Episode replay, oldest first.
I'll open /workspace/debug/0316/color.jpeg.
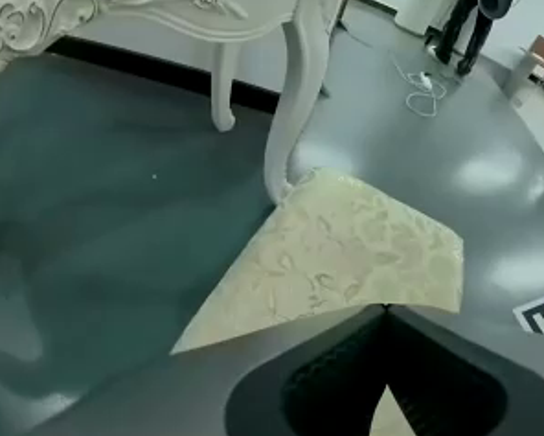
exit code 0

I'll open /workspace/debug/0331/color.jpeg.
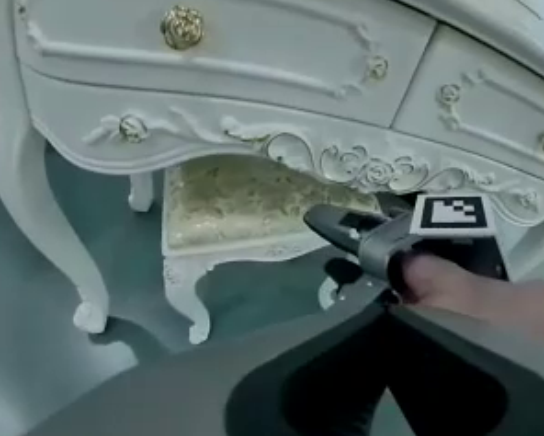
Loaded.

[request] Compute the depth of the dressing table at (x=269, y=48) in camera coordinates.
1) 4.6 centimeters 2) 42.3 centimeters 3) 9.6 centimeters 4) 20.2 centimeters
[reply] 4
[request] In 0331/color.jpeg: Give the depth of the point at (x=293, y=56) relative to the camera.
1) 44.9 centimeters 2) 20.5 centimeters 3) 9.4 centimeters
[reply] 2
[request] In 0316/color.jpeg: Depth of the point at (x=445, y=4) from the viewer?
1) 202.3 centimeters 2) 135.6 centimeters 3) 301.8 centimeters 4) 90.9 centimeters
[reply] 1
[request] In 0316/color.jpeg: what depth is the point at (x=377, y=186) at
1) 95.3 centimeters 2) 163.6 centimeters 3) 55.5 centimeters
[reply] 1
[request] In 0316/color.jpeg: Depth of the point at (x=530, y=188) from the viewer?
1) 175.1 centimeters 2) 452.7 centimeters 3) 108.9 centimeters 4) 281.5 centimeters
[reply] 3
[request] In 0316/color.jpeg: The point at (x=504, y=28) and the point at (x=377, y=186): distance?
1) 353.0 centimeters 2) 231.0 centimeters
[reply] 1
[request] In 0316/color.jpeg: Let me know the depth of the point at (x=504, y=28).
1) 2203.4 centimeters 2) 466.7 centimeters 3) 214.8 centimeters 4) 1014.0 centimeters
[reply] 3
